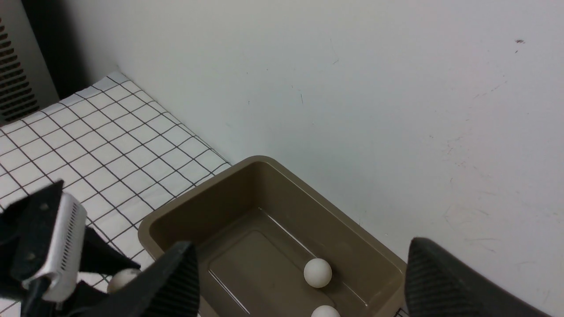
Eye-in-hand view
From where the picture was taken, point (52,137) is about 74.3 cm away.
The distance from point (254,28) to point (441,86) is 25.6 cm.
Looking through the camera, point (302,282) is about 57.8 cm away.
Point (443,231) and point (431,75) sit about 17.8 cm from each other.
